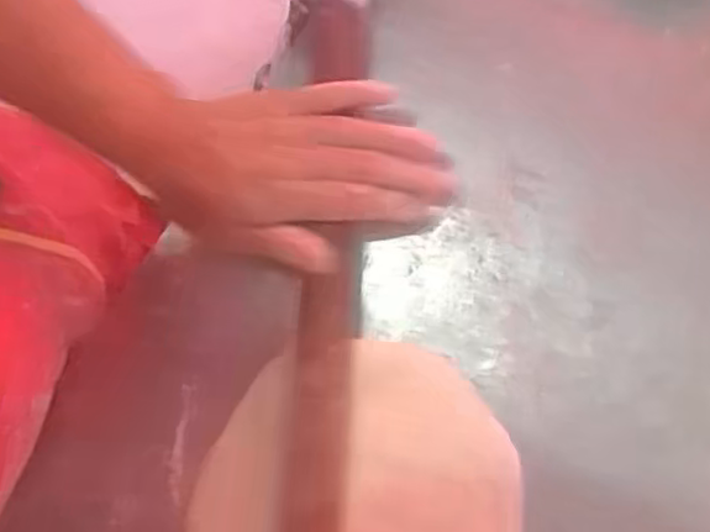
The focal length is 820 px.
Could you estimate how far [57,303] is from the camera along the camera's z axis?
493mm

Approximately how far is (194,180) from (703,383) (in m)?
0.30

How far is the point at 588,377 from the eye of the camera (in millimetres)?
454

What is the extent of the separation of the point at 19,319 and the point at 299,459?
161mm

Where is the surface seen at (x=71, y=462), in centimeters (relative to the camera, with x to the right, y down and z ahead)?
(-15.4, 10.6, 49.2)

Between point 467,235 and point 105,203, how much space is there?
0.902ft

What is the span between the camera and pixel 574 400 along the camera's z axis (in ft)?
1.49

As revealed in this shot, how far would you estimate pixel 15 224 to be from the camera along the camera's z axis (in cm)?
48.8

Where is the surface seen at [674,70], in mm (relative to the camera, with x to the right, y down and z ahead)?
(196, -119, 471)

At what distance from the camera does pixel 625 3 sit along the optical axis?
0.49 m

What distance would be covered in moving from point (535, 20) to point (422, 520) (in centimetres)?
30.8

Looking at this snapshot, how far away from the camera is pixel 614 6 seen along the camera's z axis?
49.0cm

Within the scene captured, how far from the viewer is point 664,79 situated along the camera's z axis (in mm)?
472

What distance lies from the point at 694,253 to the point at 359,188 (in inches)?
7.80

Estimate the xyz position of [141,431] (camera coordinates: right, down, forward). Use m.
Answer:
(-0.116, 0.090, 0.490)

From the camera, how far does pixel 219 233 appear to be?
0.45m

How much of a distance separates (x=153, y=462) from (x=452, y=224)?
0.21 meters

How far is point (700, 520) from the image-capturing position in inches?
17.23
